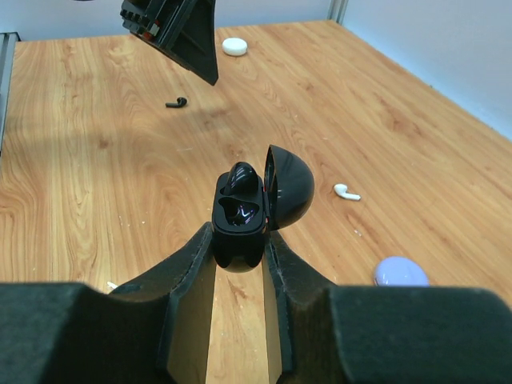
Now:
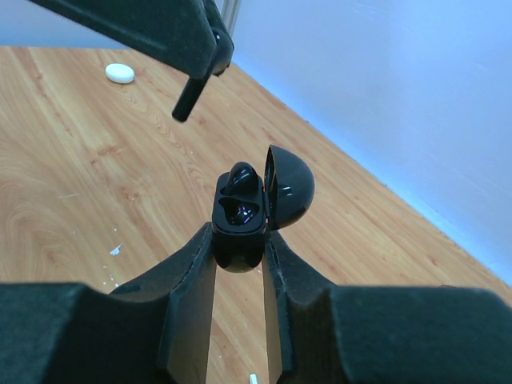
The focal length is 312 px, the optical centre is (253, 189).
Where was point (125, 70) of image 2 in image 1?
[239, 43]
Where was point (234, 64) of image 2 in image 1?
[348, 31]
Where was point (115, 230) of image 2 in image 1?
hidden
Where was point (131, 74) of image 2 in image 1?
[244, 47]
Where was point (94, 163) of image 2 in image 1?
[206, 124]
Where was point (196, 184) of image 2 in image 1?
[298, 145]
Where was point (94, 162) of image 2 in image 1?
[206, 123]
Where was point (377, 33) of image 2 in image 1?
out of view
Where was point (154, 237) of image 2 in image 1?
hidden
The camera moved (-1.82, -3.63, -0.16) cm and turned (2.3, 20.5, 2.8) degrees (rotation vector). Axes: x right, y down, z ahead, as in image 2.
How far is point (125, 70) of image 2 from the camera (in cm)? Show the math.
Match in image 1: (239, 43)
Lens distortion: small
Without the rotation = (239, 43) rotated by (-2.3, -20.5, -2.8) degrees = (114, 50)
Disparity in y = 50 - 70 = -20 px
Pixels from centre = 50 - 189 = -139 px
Depth = (focal length × move down - pixels from centre × move ahead) / disparity = (312 × (-3.63) - (-139) × (-0.16)) / (-20) = (-1132.56 - 22.24) / (-20) = -1154.8 / (-20) = 57.7 cm
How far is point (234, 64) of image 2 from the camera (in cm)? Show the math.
Match in image 1: (348, 31)
Lens distortion: small
Without the rotation = (348, 31) rotated by (-2.3, -20.5, -2.8) degrees = (226, 50)
Disparity in y = 50 - 64 = -14 px
Pixels from centre = 50 - 189 = -139 px
Depth = (focal length × move down - pixels from centre × move ahead) / disparity = (312 × (-3.63) - (-139) × (-0.16)) / (-14) = (-1132.56 - 22.24) / (-14) = -1154.8 / (-14) = 82.5 cm
